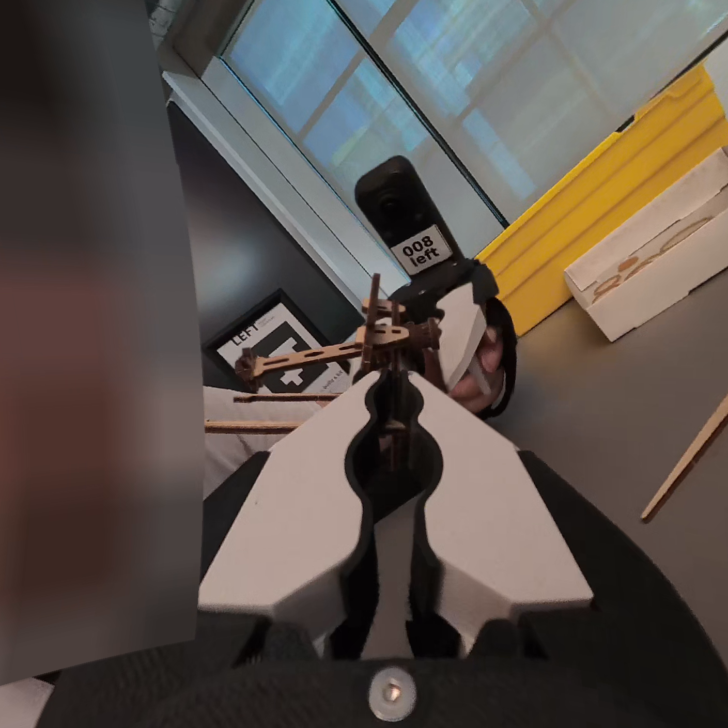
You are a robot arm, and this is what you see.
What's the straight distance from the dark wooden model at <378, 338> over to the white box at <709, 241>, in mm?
255 millimeters
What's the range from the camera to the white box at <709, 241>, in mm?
261 millimeters
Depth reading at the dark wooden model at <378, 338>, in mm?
149 millimeters
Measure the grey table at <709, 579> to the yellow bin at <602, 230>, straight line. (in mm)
410 millimeters
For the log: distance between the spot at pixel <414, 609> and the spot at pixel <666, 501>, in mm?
137 millimeters
